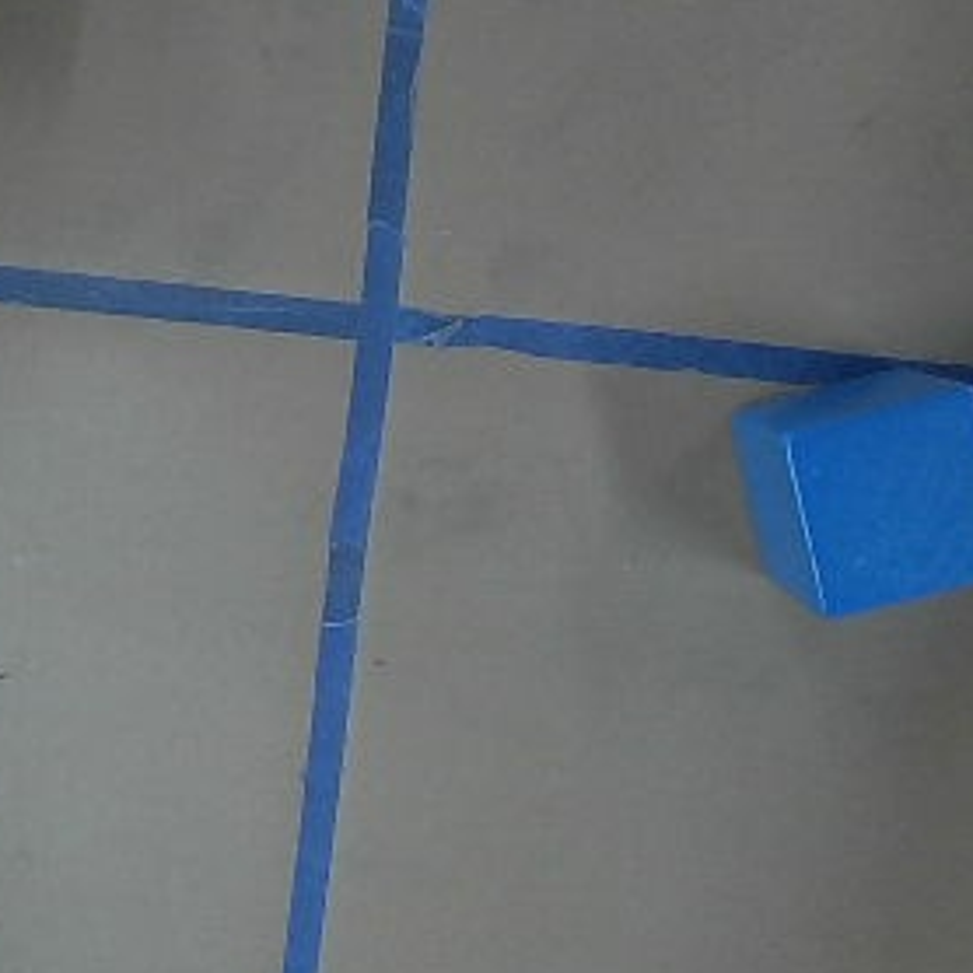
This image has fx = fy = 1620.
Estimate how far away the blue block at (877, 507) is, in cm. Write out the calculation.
True size ≈ 5.6 cm
Opposite edges: (849, 384), (899, 599)
Size in the image = √((899 − 849)² + (599 − 384)²) = 221 px
Distance from the camera = focal length × true size ÷ size in the image = 1620 × 5.6 ÷ 221 = 41.0 cm
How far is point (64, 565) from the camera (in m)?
0.448
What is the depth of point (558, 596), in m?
0.450
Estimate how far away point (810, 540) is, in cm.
39.5
